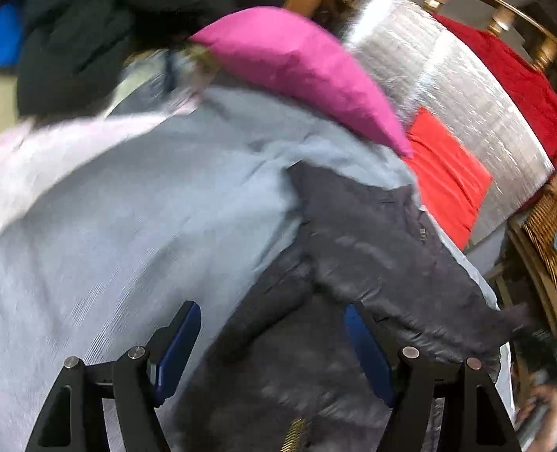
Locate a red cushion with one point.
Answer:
(444, 172)

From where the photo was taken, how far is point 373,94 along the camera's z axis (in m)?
0.347

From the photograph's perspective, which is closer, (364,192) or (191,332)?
(191,332)

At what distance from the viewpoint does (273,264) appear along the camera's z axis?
0.199 metres

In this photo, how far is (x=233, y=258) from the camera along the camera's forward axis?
0.668ft

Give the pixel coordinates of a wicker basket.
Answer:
(549, 237)

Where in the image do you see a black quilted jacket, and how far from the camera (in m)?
(370, 239), 0.249 m

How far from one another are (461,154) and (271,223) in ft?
2.672

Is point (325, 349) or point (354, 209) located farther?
point (354, 209)

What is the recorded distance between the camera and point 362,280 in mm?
208

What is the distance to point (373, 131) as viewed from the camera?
385mm

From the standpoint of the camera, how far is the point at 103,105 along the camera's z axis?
243 millimetres

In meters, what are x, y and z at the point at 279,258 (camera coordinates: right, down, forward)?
(0.001, 0.028, 0.205)

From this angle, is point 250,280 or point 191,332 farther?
point 250,280

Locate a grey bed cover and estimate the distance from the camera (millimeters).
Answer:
[135,226], 183 millimeters

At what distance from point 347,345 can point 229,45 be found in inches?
14.32

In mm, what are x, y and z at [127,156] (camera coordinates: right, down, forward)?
(-180, -87, 239)

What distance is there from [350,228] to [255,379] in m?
0.176

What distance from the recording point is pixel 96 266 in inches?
5.70

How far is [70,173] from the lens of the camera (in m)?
0.185

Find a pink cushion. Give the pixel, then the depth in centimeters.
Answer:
(299,72), 29.7 centimeters

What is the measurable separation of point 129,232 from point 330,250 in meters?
0.179
